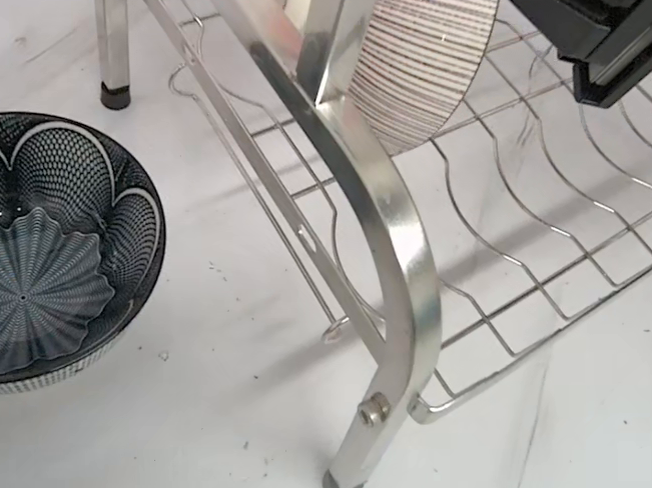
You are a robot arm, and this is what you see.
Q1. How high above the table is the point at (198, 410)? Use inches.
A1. about 0 inches

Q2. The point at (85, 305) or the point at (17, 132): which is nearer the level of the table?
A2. the point at (85, 305)

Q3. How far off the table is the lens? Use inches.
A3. about 11 inches

